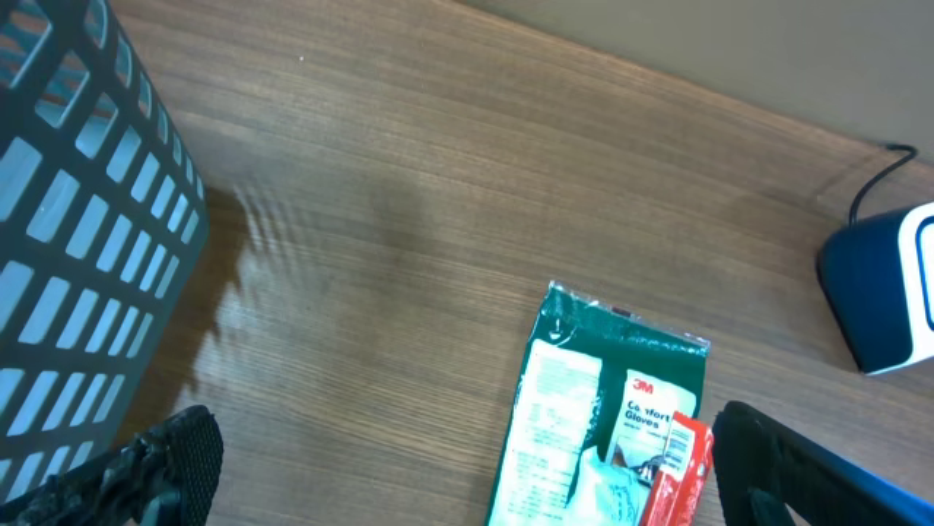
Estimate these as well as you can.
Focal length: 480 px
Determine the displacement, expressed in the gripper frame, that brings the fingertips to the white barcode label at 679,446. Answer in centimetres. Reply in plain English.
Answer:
It needs 15.1 centimetres to the right, 19.2 centimetres down and 17.4 centimetres forward.
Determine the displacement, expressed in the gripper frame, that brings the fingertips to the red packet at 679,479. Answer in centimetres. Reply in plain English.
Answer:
It needs 14.8 centimetres to the right, 20.7 centimetres down and 15.8 centimetres forward.
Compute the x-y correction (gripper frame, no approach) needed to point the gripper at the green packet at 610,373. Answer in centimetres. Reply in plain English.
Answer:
The in-plane displacement from the gripper axis to the green packet at 610,373 amounts to 10.4 centimetres to the right and 15.0 centimetres down.
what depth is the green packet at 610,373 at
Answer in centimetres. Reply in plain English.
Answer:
That's 34.2 centimetres.
